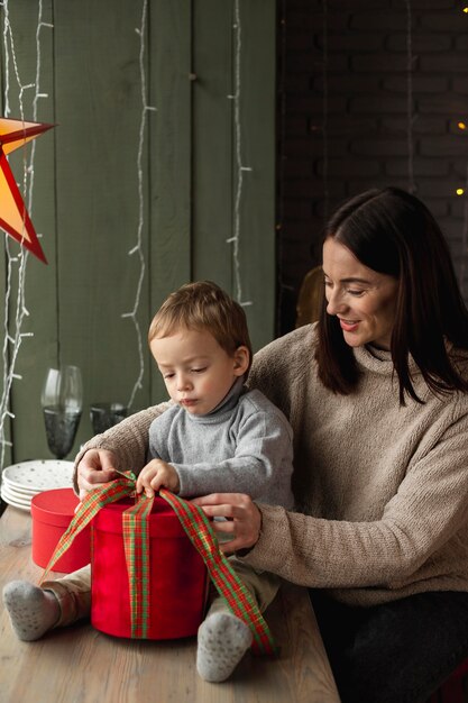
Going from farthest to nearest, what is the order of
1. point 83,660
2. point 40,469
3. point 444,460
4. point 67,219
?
1. point 67,219
2. point 40,469
3. point 444,460
4. point 83,660

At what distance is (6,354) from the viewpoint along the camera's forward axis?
2756 mm

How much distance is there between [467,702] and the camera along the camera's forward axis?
3.01 metres

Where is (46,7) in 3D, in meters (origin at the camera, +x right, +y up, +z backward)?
(-0.55, 1.00, -2.63)

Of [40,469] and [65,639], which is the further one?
[40,469]

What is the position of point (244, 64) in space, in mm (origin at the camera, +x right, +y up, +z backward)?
(30, 841, -2646)

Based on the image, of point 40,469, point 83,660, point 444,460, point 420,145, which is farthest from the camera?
point 420,145

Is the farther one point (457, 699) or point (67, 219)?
point (67, 219)

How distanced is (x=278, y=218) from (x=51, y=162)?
1.10 m

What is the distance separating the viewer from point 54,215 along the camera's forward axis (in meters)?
2.71

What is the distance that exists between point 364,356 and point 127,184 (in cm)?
120

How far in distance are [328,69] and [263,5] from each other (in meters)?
0.96

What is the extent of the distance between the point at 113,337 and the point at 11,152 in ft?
2.05

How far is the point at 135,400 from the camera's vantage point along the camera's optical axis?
9.15 feet

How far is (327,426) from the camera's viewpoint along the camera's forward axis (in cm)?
182

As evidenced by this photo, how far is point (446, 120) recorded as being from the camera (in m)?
3.64

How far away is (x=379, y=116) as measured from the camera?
141 inches

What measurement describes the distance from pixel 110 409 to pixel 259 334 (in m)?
0.51

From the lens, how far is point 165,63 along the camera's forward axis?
2645mm

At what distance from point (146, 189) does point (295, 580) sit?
5.05 feet

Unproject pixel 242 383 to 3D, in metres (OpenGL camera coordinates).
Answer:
(0.02, -0.06, -1.73)

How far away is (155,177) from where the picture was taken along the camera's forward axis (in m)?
2.69

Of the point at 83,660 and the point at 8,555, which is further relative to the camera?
the point at 8,555
